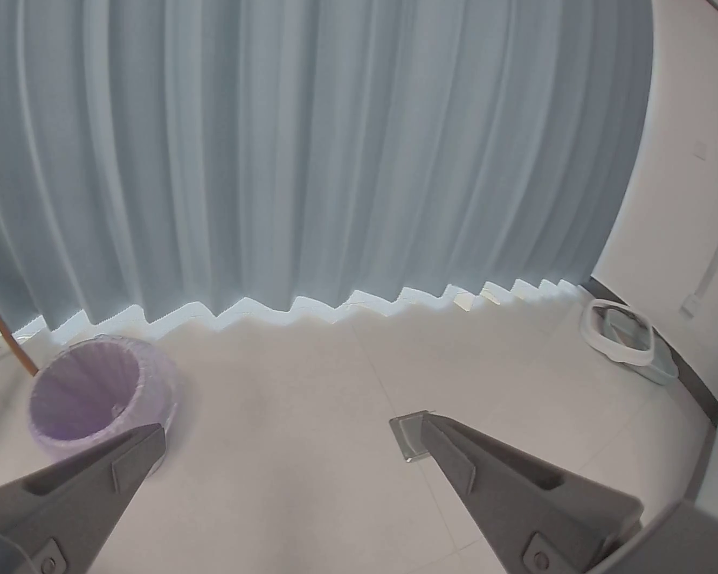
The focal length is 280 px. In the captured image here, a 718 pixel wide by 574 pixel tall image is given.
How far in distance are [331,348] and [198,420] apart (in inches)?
16.05

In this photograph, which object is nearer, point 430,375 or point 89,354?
point 89,354

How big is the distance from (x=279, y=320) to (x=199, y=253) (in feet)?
1.050

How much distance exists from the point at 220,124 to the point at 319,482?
81.0 centimetres

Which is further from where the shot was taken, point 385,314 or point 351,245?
point 385,314

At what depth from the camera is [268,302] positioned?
0.851 m

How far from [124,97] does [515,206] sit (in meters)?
1.164

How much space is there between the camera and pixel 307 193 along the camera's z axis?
0.701 metres

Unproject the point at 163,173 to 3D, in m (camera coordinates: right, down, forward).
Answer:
(-0.482, -0.298, 0.559)

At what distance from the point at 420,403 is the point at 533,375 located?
0.430 metres

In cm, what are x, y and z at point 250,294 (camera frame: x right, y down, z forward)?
(-35.0, 2.4, 85.1)

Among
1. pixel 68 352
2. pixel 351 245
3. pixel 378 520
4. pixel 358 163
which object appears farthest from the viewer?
pixel 351 245

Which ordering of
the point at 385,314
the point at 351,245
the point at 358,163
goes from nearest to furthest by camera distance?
the point at 358,163 < the point at 351,245 < the point at 385,314

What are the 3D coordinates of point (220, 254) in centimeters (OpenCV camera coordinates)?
(-37.6, -9.2, 69.4)

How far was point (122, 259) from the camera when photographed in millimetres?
612

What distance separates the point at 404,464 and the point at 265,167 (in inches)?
29.99

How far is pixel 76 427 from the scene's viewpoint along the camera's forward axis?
285mm

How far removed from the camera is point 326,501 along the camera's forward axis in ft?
1.480

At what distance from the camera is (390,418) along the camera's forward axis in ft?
2.087

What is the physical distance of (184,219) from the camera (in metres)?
0.647

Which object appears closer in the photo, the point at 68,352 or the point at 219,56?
the point at 68,352

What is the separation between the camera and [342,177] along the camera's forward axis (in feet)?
2.315

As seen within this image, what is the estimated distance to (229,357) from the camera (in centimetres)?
68.6
